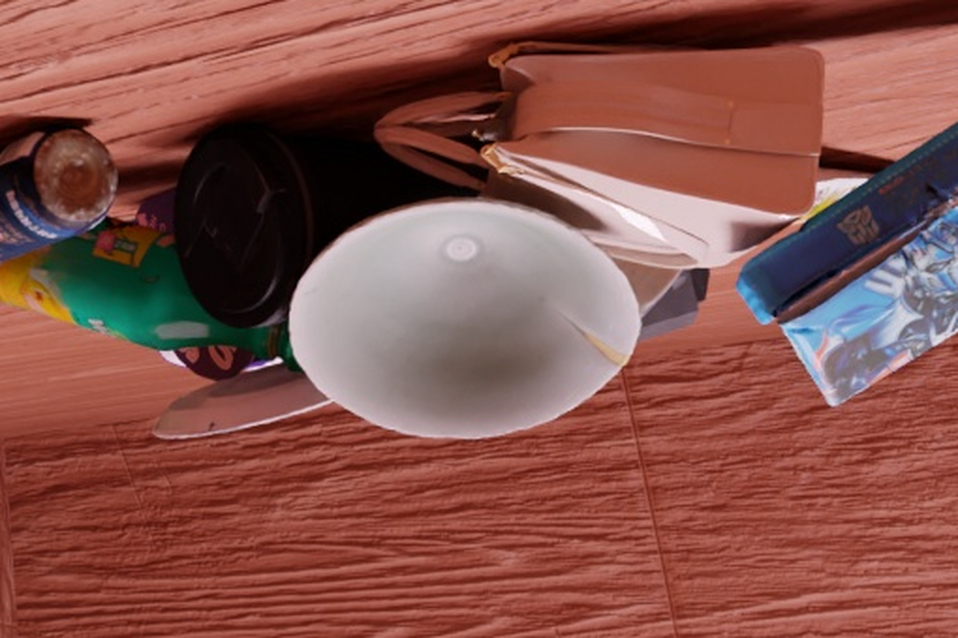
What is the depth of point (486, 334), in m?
0.846
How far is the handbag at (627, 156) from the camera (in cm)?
84.8
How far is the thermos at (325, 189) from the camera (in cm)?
94.9
